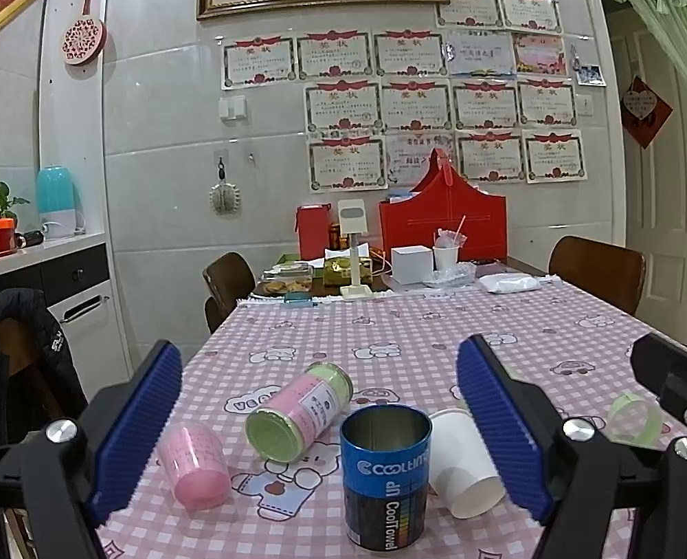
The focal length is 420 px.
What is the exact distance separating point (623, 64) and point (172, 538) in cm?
281.5

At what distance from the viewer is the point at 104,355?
4.717 ft

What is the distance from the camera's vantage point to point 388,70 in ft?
4.532

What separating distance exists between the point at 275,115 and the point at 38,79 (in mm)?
1104

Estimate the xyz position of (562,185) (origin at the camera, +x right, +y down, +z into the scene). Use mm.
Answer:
(862, -344, 1473)

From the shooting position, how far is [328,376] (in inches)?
19.02

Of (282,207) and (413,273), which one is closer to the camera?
(413,273)

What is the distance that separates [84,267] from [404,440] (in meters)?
1.439

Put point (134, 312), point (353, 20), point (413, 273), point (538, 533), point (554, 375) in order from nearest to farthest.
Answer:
1. point (538, 533)
2. point (554, 375)
3. point (413, 273)
4. point (353, 20)
5. point (134, 312)

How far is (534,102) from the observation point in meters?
1.401

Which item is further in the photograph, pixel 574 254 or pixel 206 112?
pixel 206 112

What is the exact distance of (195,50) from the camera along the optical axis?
4.444 ft

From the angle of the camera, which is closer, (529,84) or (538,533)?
(538,533)

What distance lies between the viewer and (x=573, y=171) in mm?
1459

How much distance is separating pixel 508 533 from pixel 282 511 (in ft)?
0.644

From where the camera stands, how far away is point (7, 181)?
3.988 ft

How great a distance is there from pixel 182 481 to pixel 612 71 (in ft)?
6.357

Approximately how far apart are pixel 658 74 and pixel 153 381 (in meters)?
2.673

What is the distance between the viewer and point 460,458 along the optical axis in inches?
12.67

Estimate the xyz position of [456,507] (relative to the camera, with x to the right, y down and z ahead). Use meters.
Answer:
(0.094, 0.187, 0.303)

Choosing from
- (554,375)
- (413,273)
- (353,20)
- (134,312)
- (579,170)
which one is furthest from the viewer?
(134,312)

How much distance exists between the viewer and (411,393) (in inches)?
21.67

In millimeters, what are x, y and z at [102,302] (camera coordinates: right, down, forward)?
(-926, 109, 1453)
